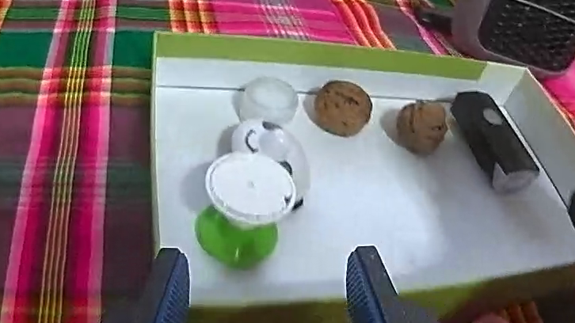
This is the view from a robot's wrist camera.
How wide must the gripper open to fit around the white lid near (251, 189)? The span of the white lid near (251, 189) from edge to edge is 0.033 m.
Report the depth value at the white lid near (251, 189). The estimated depth of the white lid near (251, 189) from the camera is 0.176 m.
